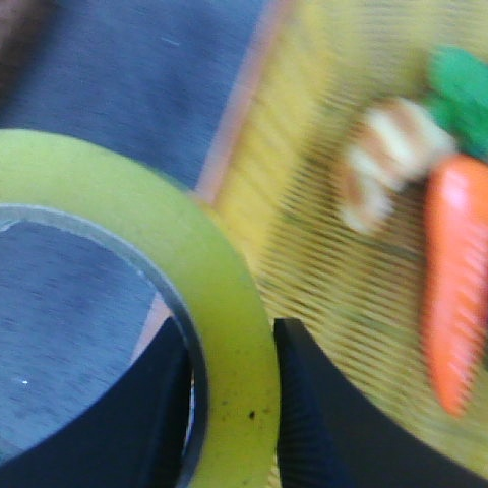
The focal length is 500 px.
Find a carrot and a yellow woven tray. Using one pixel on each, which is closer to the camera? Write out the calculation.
Carrot: pixel (472, 195), depth ~ 28.6 cm
Yellow woven tray: pixel (324, 56), depth ~ 34.4 cm
Comparison: 28.6 < 34.4
Closer to the camera: carrot
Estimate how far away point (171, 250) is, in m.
0.094
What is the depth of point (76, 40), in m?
0.408
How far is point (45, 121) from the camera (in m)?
0.389
